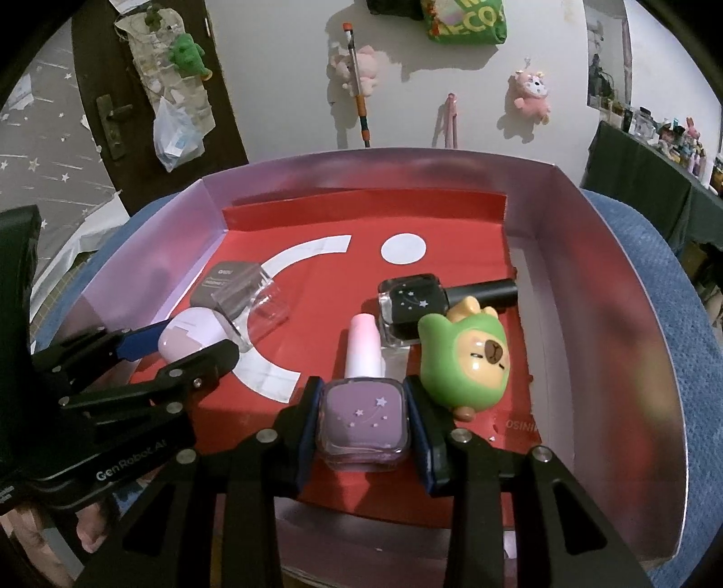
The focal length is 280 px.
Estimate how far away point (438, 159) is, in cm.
16.9
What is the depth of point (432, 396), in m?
0.10
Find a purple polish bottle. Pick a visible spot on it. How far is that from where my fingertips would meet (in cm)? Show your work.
Where the fingertips would meet: pixel (364, 390), depth ≈ 12.9 cm
Purple polish bottle: pixel (364, 419), depth ≈ 9.9 cm
Forward = object depth - fingertip depth = 9.9 - 12.9 = -3.0 cm
Right of the fingertips ≈ 0.0 cm
Down from the fingertips ≈ 0.3 cm
Straight-line distance = sqrt(forward^2 + right^2 + down^2) = sqrt((-3.0)^2 + 0.0^2 + 0.3^2) = 3.0 cm
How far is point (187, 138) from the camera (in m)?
0.71
